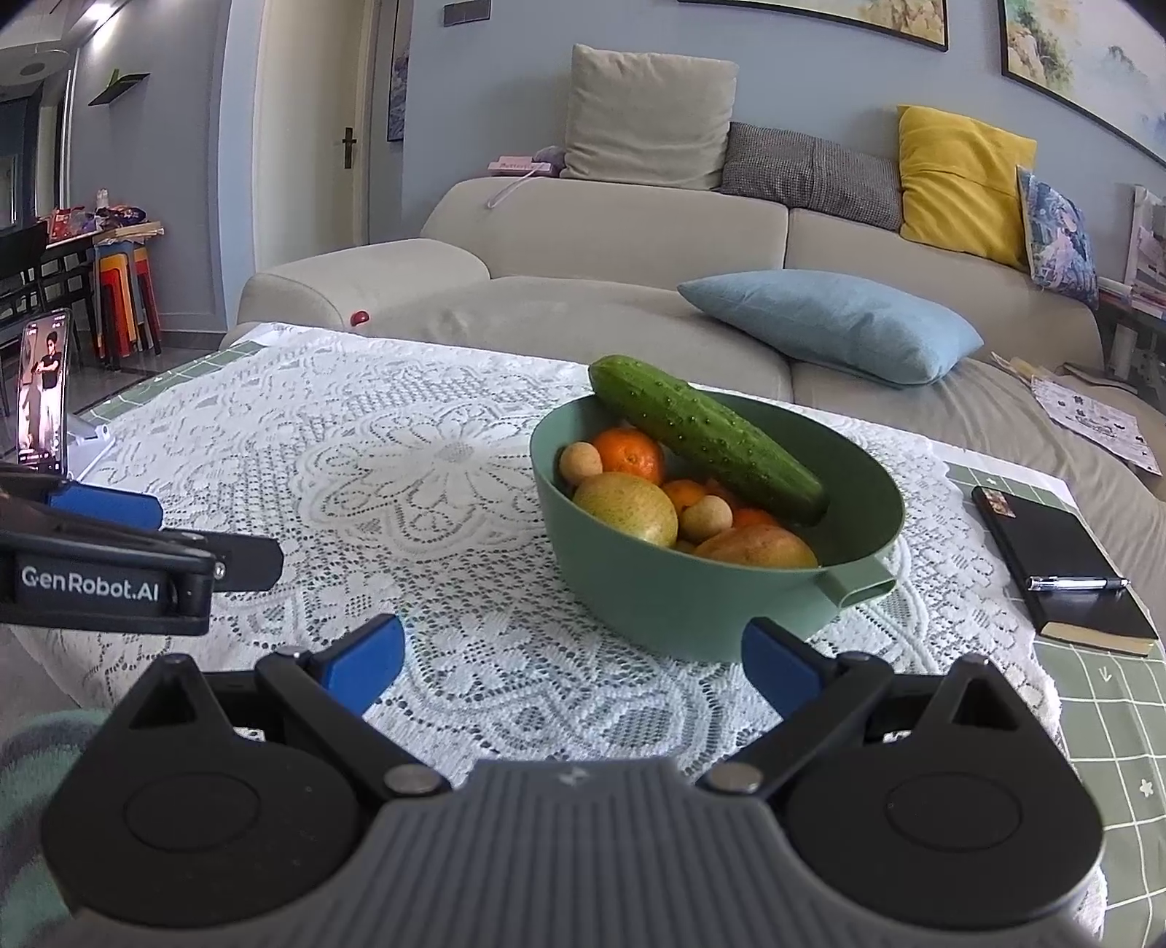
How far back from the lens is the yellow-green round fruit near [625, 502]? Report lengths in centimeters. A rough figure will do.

Around 27 centimeters.

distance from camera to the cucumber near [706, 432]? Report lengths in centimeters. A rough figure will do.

Around 30 centimeters.

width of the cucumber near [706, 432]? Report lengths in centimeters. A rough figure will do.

Roughly 4 centimeters.

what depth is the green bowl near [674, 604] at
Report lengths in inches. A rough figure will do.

The green bowl near [674, 604] sits about 8 inches away.

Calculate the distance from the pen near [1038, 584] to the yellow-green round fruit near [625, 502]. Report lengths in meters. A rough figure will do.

0.31 meters or so.

